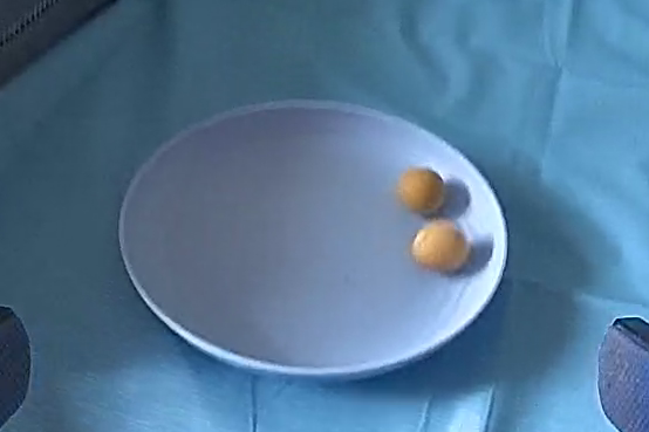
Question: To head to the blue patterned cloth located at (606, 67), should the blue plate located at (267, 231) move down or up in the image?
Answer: up

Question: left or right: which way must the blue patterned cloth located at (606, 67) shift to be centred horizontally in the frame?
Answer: left

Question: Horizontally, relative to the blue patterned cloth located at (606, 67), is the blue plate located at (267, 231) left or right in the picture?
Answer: left

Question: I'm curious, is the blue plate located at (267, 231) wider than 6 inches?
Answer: yes

